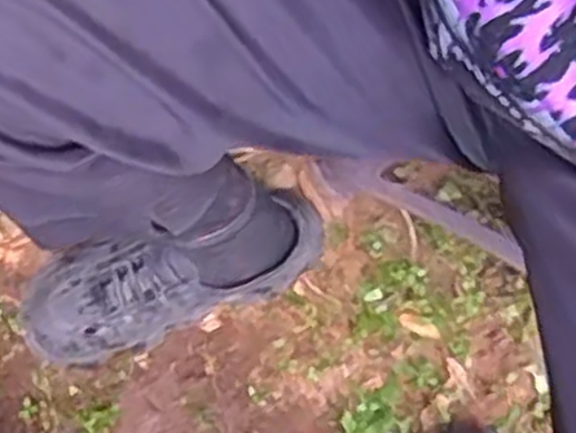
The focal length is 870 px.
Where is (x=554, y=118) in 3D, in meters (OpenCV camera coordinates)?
(0.104, -0.038, 0.353)

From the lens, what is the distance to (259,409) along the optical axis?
2.830 ft

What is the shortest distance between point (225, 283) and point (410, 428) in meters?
0.235

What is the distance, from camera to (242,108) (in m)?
0.505

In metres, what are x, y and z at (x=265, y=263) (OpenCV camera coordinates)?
(-0.021, 0.043, 0.809)

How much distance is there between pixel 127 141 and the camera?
20.16 inches

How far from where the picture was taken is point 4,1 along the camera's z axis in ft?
1.407

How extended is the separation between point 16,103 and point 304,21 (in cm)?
16.0

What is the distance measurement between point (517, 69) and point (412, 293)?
21.14 inches

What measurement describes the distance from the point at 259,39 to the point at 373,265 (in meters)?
0.455

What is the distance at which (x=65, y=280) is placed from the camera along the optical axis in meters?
0.816

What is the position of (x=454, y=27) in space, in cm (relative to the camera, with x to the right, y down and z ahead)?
(7.0, -8.0, 37.8)

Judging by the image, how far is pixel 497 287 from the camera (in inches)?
34.74

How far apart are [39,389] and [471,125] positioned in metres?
0.538

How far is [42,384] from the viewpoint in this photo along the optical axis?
2.802 feet

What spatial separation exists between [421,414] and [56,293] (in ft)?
1.216

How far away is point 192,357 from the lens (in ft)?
2.861

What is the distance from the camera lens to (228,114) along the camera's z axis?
507 millimetres
